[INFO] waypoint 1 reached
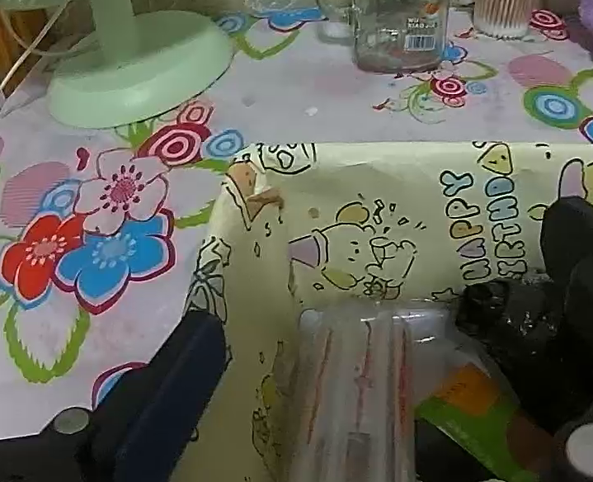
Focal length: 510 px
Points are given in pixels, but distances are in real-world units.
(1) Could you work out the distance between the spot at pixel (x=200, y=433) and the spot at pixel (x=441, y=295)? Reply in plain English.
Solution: Just about 0.127 m.
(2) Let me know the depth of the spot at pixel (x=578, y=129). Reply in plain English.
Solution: The camera is 0.313 m from the spot at pixel (x=578, y=129).
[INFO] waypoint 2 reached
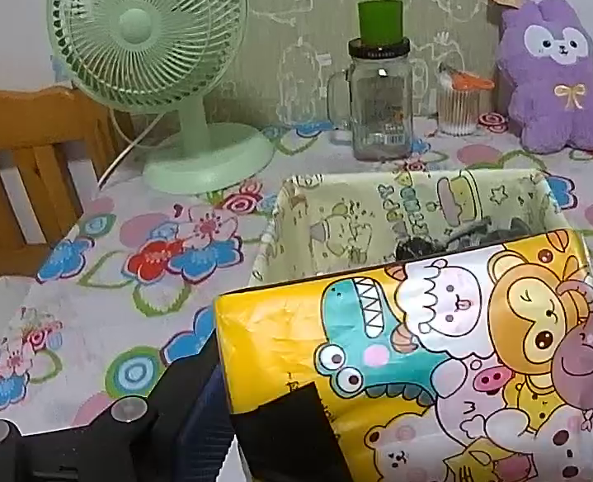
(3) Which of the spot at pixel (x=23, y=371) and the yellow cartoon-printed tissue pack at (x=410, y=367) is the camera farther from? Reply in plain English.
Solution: The spot at pixel (x=23, y=371) is deeper.
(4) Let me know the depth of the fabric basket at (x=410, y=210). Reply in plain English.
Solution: 0.378 m from the camera.
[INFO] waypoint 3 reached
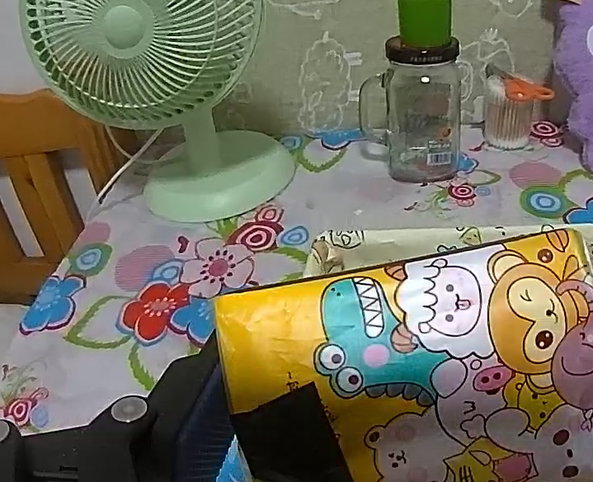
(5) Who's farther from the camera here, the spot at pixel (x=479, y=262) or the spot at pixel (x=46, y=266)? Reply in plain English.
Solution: The farther one is the spot at pixel (x=46, y=266).
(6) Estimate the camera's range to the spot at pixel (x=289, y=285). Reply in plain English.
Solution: That's 0.096 m.
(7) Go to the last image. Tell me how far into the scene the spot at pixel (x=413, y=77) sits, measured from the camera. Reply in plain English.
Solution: 0.445 m.
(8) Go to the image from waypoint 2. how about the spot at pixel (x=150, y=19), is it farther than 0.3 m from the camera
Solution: yes
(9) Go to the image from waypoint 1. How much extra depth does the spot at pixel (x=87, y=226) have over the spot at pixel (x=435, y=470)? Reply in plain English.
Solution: Looks like 0.144 m.
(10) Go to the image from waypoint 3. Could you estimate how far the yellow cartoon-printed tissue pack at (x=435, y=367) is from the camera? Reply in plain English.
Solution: Its depth is about 0.088 m.
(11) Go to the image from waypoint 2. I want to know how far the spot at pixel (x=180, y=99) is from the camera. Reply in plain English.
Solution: About 0.528 m from the camera.
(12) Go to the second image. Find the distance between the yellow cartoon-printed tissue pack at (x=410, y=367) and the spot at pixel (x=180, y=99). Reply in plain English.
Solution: Approximately 0.494 m.
